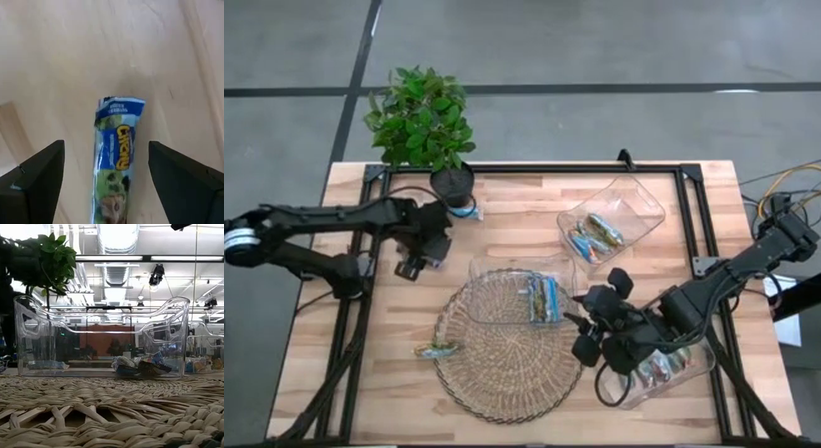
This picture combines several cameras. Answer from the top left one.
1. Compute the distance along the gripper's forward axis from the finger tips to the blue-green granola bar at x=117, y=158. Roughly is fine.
2 cm more.
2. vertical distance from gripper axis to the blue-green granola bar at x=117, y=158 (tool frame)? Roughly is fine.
A correction of 2 cm down.
